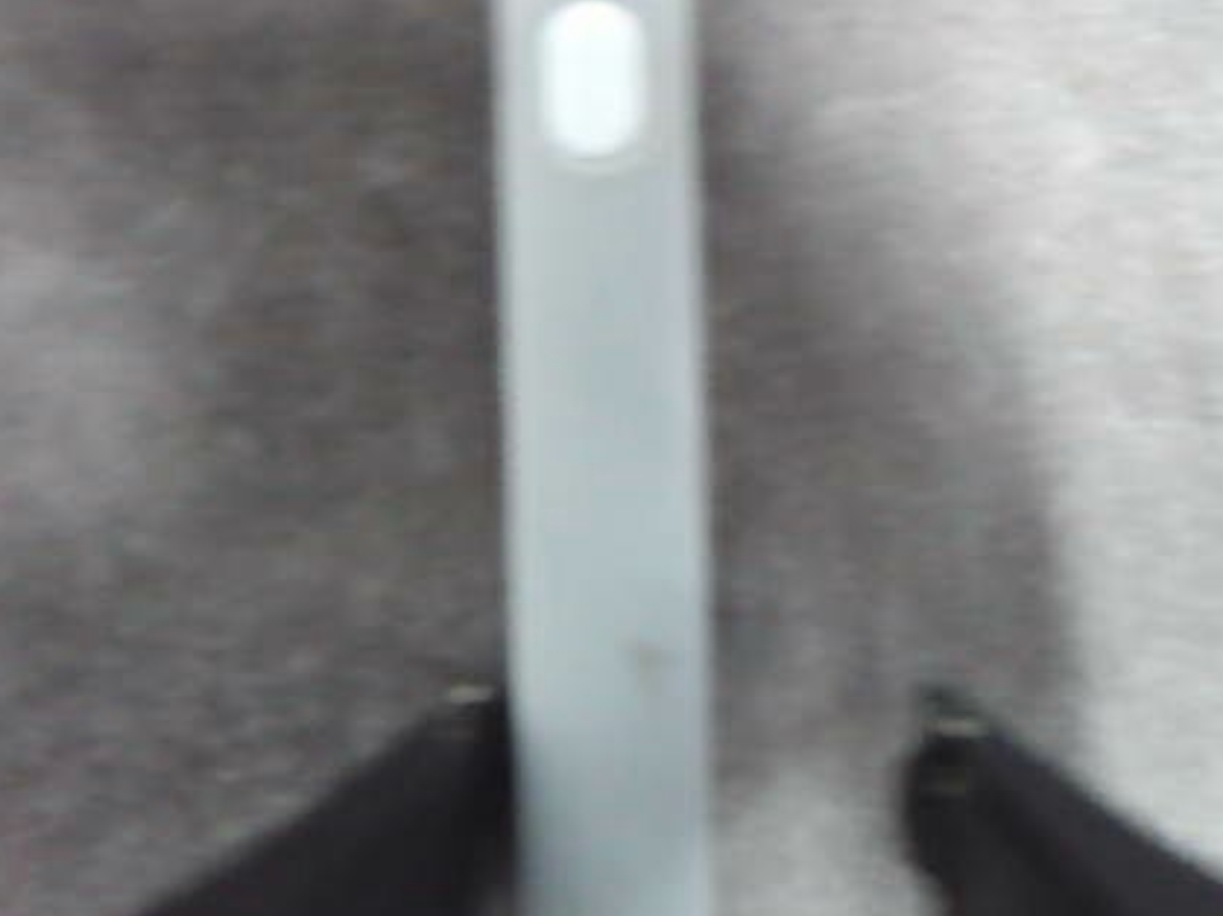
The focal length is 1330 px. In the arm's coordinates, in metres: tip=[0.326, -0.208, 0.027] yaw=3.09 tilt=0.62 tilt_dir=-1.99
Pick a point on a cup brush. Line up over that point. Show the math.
Cup brush: at (595, 496)
Where the gripper would land: (713, 783)
Error right in the image ≈ -0.011 m
Error up in the image ≈ 0.026 m
Image right, in the arm's axes = (cos(yaw), sin(yaw)) = (cos(3.09), sin(3.09)) = (-0.999, 0.052)
Image up, in the arm's axes = (-sin(yaw), cos(yaw)) = (-0.052, -0.999)
Move = error right × image right + error up × image up = -0.011 × (-0.999, 0.052) + 0.026 × (-0.052, -0.999) = (0.010, -0.027) m
Target = tip + move = (0.326, -0.208) + (0.010, -0.027) = (0.336, -0.235) m
Length of the move = √(0.010² + (-0.027)²) = 0.029 m
Lined up before the move (within 0.02 m)? 0.029 ≥ 0.02, so no
